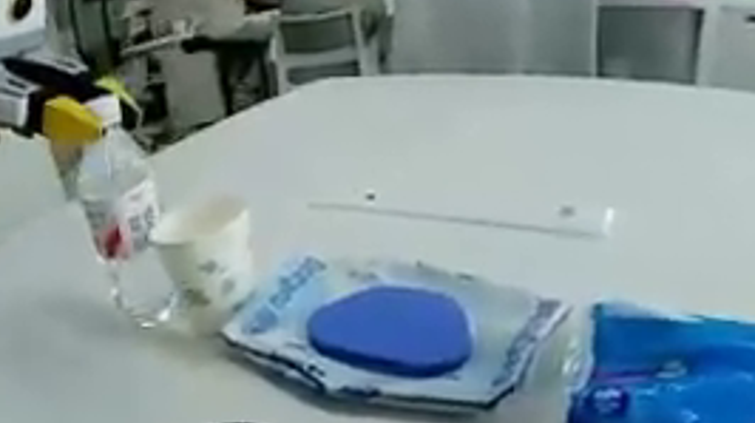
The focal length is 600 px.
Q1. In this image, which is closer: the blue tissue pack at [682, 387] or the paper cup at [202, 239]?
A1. The blue tissue pack.

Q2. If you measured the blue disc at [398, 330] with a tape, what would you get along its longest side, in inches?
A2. Roughly 4.2 inches.

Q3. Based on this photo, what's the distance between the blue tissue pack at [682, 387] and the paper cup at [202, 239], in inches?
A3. Roughly 12.1 inches.

